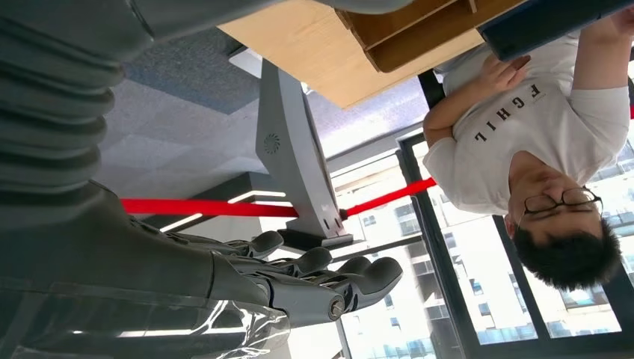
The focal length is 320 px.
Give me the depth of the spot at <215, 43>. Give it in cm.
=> 148.5cm
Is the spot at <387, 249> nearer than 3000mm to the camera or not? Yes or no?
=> no
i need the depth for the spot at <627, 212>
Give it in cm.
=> 275.9cm
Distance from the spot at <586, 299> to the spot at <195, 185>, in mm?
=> 3881mm
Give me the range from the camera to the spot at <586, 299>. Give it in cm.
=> 283.6cm
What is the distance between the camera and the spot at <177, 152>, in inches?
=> 99.7in
